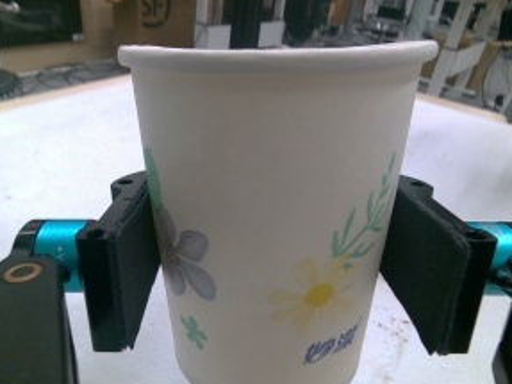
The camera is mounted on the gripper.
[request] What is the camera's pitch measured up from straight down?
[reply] 60°
